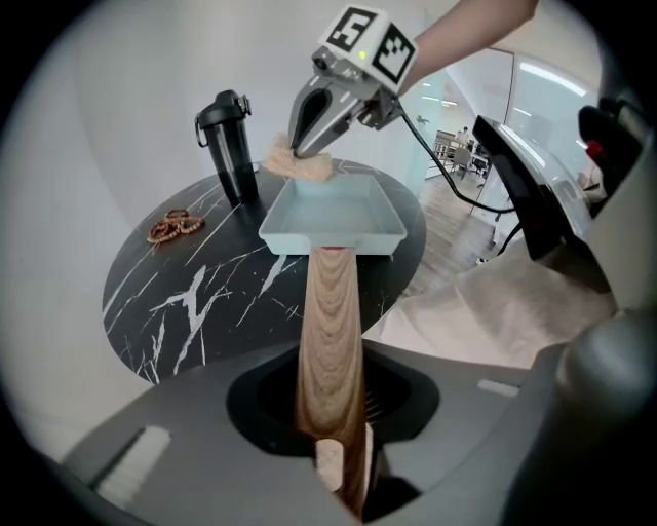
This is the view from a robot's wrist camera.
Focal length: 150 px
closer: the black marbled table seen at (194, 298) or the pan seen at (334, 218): black marbled table
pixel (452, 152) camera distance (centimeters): 238.0
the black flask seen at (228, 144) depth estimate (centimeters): 20.7
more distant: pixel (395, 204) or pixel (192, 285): pixel (395, 204)
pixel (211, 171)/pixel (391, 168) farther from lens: pixel (391, 168)
